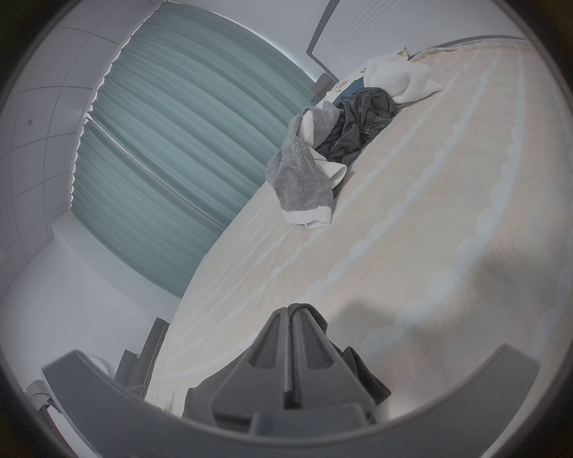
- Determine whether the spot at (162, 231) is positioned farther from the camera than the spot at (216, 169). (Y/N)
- Y.
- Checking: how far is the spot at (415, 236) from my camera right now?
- 103 mm.
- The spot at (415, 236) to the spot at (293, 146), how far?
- 195 mm.
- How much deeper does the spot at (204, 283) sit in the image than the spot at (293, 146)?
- 427 mm.
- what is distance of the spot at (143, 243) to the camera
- 1599 mm.
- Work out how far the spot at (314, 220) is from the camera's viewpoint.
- 223 mm.
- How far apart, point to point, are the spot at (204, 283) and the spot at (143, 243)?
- 1791 mm.
